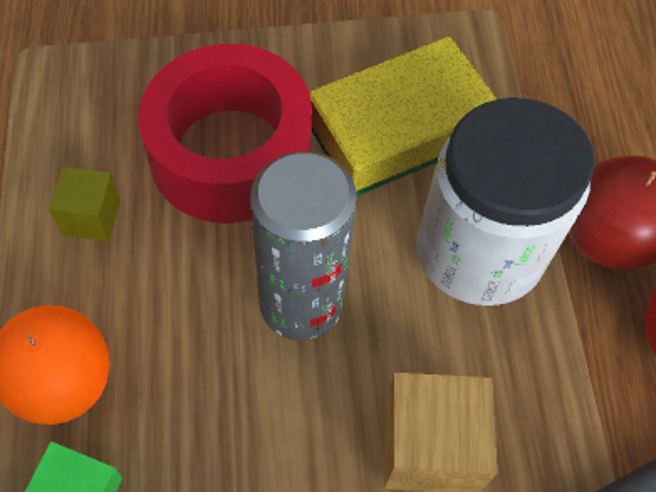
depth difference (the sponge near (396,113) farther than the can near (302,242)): 15.8 cm.
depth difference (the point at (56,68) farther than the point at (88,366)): 16.9 cm.
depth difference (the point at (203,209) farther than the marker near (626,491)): 7.8 cm.
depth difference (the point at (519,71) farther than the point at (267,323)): 11.4 cm.
